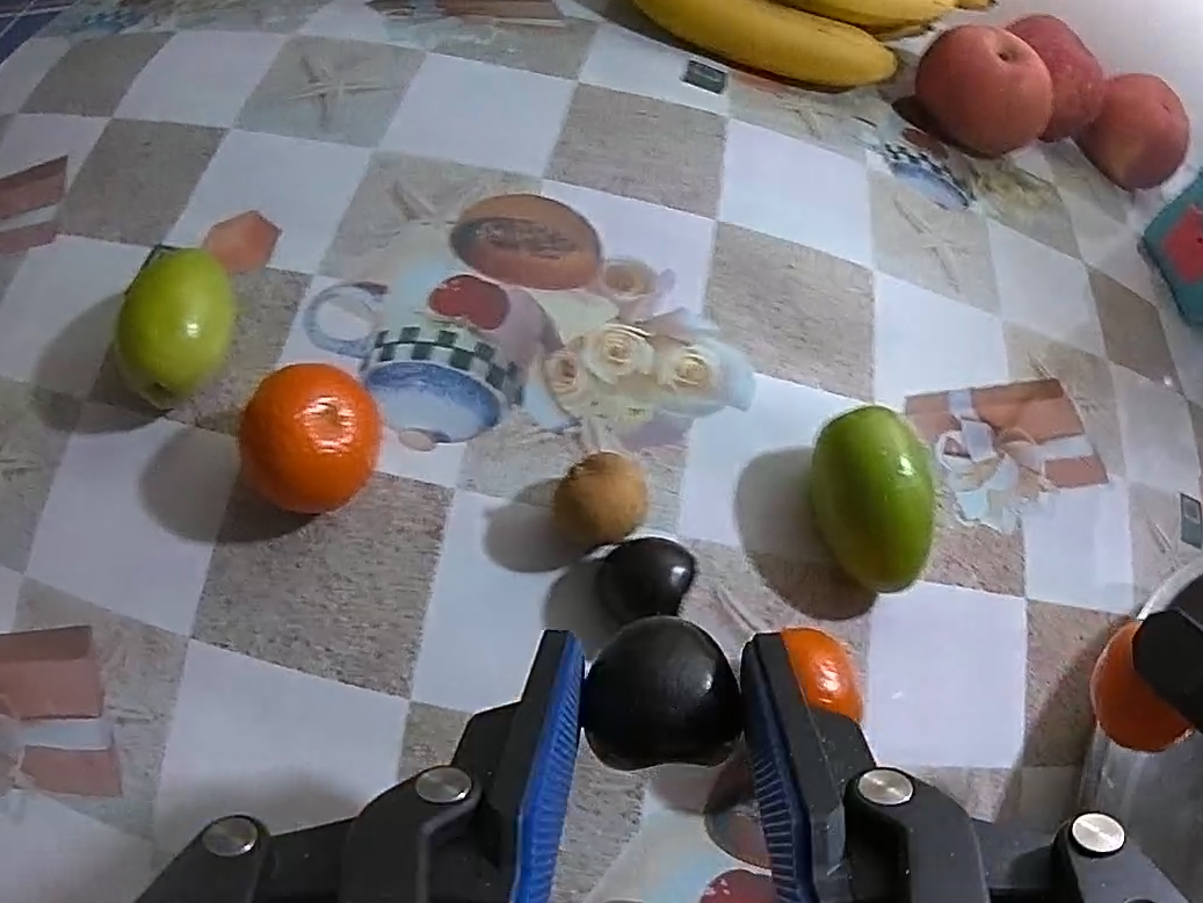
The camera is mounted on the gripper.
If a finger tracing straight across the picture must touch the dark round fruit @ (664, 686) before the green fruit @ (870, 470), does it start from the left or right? left
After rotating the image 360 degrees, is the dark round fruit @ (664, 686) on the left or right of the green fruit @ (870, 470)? left
